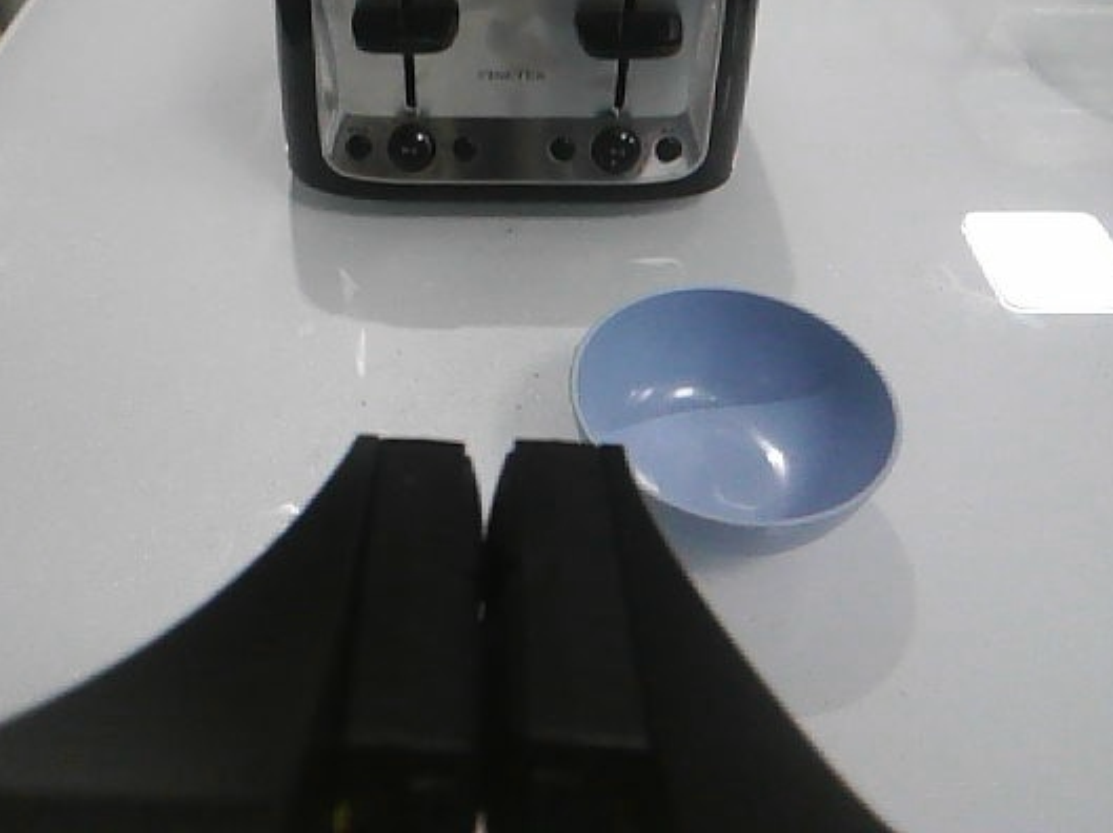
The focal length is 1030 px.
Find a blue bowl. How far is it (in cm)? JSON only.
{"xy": [752, 417], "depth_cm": 48.2}
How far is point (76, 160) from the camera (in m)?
0.650
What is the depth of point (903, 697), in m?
0.392
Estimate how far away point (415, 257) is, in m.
0.581
